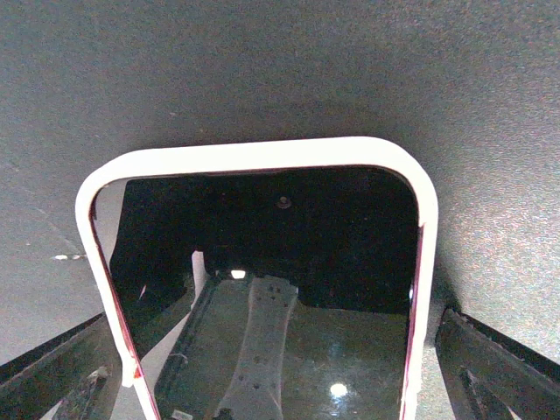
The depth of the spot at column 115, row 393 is 3.5 in.
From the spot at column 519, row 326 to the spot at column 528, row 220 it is 1.3 in.
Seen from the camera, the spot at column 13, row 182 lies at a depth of 3.3 in.
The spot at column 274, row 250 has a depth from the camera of 3.3 in.
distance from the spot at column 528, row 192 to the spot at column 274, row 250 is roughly 2.4 in
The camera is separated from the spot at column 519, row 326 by 3.7 in.
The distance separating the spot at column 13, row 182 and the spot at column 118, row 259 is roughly 1.3 in.
